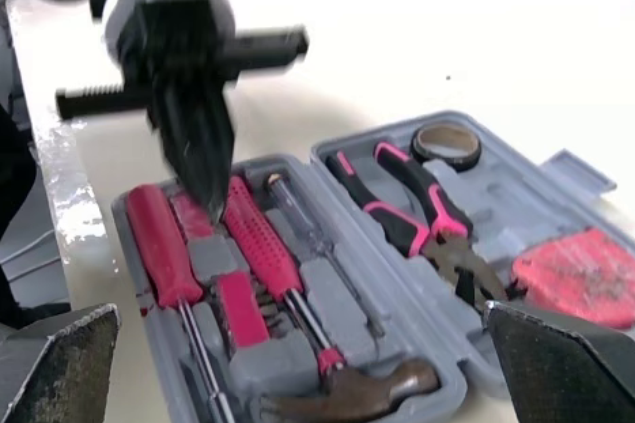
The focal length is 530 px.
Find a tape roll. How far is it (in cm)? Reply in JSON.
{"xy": [446, 143], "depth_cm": 34.3}
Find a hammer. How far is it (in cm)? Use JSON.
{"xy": [352, 395], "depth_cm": 22.1}
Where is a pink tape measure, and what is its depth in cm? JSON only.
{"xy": [585, 268], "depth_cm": 25.7}
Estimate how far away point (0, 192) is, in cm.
84.6
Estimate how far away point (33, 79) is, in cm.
49.4
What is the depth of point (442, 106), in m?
0.400
